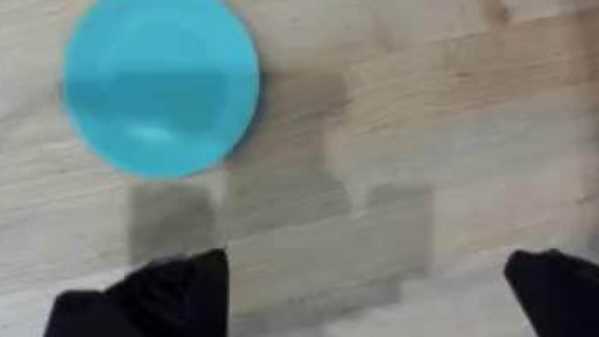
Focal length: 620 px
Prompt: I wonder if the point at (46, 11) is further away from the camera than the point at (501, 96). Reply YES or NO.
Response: NO

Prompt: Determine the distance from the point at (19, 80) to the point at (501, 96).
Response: 12 inches

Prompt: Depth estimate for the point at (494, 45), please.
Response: 16 inches

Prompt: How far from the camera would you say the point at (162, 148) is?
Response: 15 inches

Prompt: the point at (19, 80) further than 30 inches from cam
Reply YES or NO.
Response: NO

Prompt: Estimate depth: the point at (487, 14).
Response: 16 inches

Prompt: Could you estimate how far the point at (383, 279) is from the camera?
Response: 16 inches

